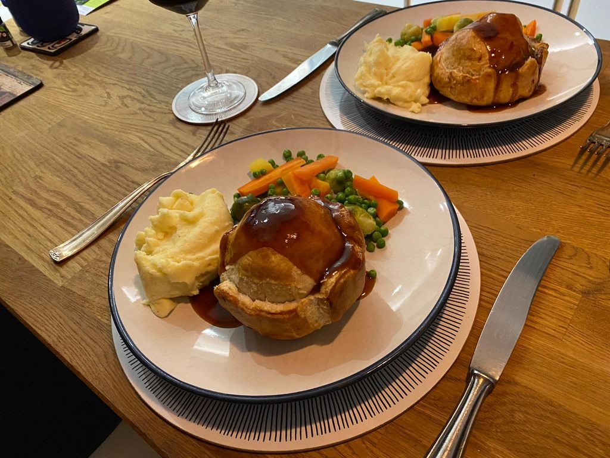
How far back from the lens is the mashed potato at pixel x=181, y=247? Reply in plain English.
Answer:
The distance from the camera to the mashed potato at pixel x=181, y=247 is 46.9 centimeters.
What depth would a depth sensor at the camera report for the second plate of food at pixel x=328, y=346? Reply in plain English.
Answer:
The photo places the second plate of food at pixel x=328, y=346 at a depth of 42.4 centimeters.
What's the biggest dimension of the silver fork at pixel x=131, y=198? Reply in plain English.
Answer:
In the real world, the longest dimension of the silver fork at pixel x=131, y=198 is about 20.4 centimeters.
Do you know how wide the second plate of food at pixel x=328, y=346 is? Reply in plain English.
Answer:
Edge to edge, the second plate of food at pixel x=328, y=346 spans 25.1 centimeters.
Determine the physical width of the golden pastry crust at pixel x=291, y=286. Reply in plain English.
Answer:
In reality, the golden pastry crust at pixel x=291, y=286 is 9.9 centimeters wide.
